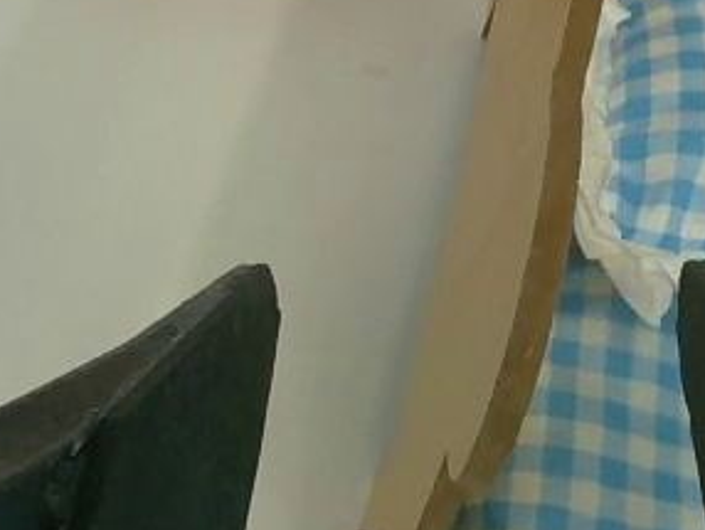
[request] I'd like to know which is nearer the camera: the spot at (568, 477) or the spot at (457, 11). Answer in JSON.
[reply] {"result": "spot at (568, 477)"}
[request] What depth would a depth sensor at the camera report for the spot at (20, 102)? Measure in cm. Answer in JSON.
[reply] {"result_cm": 50.4}
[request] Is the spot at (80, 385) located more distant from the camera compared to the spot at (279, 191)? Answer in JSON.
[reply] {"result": false}
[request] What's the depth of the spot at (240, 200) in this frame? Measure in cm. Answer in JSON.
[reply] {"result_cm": 49.9}
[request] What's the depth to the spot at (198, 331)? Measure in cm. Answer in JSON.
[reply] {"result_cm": 11.8}
